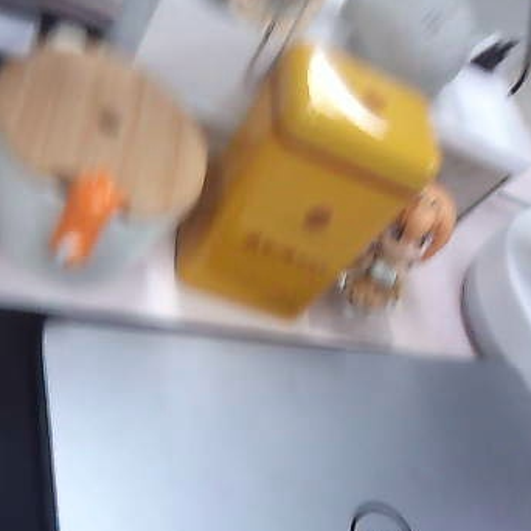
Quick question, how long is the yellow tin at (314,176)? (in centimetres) 14.6 cm.
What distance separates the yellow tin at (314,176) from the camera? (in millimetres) 347 mm.
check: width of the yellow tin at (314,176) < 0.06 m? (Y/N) N.
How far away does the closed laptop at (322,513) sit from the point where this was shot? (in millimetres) 349 mm.
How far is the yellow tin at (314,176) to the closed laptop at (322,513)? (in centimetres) 16.6 cm.
